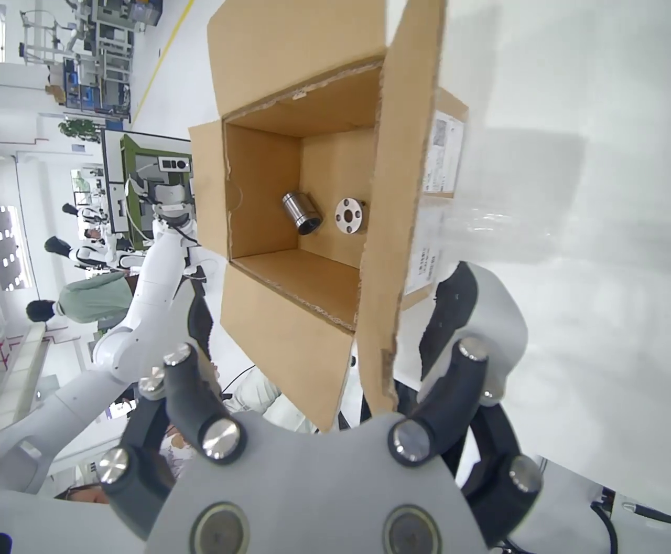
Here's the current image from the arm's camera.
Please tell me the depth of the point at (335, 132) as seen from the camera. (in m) 0.410 metres
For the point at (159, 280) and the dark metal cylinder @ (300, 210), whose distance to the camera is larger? the point at (159, 280)
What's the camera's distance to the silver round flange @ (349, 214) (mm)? 404 millimetres
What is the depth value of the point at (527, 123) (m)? 0.233 metres
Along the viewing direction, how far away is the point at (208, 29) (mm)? 315 millimetres
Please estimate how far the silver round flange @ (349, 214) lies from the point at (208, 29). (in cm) 32.1 centimetres
